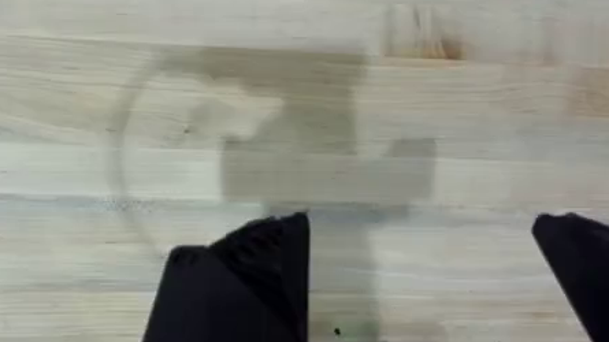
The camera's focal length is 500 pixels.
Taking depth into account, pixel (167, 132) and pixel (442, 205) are 26.9 cm apart.
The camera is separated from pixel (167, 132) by 45.3 cm.
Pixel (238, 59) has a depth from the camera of 44.9 cm.
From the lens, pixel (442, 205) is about 48.2 cm away.
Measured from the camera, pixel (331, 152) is 46.7 cm away.
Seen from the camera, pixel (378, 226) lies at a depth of 48.0 cm.
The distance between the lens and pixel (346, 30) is 45.3 cm.
